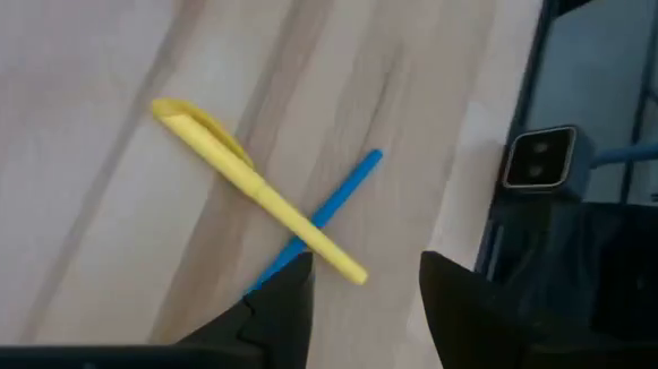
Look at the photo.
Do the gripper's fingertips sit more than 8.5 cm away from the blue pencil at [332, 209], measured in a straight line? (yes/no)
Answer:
Yes
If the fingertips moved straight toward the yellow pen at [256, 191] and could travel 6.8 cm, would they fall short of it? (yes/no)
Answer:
Yes
